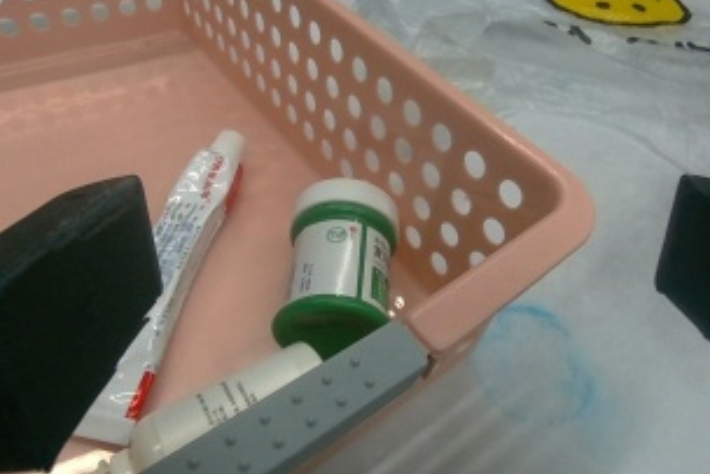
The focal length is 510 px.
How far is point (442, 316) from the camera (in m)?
0.10
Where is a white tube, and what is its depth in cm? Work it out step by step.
Pixel: (202, 194)
Opposite edges: (97, 437), (229, 130)
Apparent size = sqrt((229 - 97)**2 + (437 - 130)**2) = 334 px
Real size ~ 13.0 cm
Depth = focal length * real size / apparent size = 510 * 13.0 / 334 = 19.9 cm
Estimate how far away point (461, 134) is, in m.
0.15
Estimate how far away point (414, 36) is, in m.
0.34
